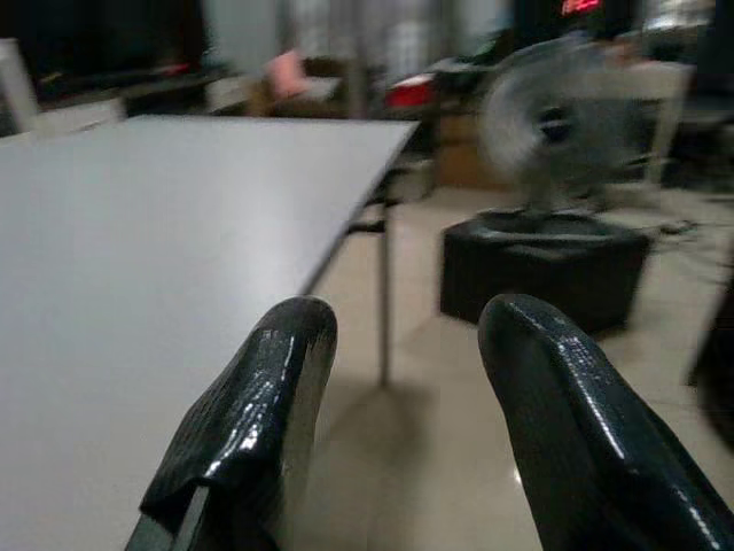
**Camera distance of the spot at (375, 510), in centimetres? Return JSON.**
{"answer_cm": 86.2}

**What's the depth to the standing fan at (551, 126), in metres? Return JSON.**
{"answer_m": 1.205}

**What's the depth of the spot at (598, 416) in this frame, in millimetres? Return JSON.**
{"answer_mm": 62}

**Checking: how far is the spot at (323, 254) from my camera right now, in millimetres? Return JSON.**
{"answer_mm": 387}

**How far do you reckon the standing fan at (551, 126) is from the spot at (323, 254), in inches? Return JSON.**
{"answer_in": 40.7}

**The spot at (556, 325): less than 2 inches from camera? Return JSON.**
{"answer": false}

